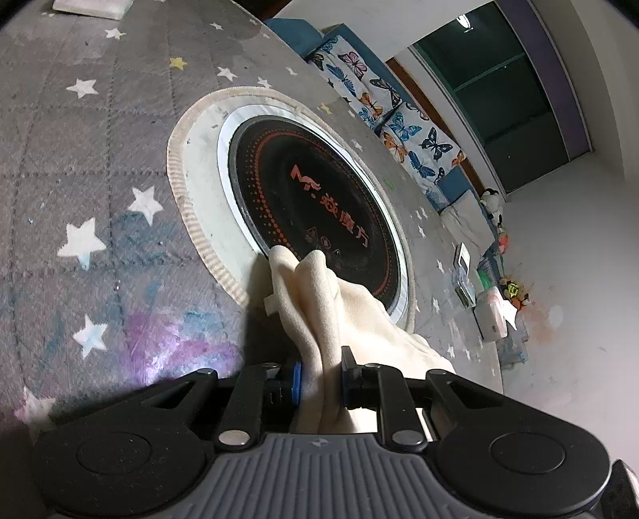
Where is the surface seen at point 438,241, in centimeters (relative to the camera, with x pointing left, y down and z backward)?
(-22.9, -7.4, -54.8)

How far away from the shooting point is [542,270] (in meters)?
2.116

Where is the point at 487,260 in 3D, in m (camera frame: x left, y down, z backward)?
(-1.534, -0.173, -2.429)

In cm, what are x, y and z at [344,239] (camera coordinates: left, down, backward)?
(-2.2, -3.8, -28.1)

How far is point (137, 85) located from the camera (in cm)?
14.9

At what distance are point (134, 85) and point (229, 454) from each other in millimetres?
231

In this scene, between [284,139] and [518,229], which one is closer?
[284,139]

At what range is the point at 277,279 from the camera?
160 mm

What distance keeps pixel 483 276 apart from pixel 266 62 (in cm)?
234.4

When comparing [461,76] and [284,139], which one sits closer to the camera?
[284,139]

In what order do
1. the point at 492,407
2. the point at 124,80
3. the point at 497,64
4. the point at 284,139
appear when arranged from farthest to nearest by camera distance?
the point at 497,64 > the point at 284,139 > the point at 124,80 > the point at 492,407

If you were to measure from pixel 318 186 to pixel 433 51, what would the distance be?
2762mm

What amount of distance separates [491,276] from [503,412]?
266.6cm

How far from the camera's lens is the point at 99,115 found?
0.398 ft

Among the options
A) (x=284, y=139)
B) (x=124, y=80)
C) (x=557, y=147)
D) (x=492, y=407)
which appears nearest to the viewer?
(x=492, y=407)

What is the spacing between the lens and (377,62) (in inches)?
60.06

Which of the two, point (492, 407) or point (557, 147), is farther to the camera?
point (557, 147)

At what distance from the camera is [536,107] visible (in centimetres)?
203.6

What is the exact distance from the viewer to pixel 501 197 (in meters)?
2.805

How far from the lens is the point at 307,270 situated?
0.497 feet

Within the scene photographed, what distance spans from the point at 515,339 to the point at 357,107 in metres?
1.925

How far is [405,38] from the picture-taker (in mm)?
1456

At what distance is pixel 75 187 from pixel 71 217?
0.061 ft
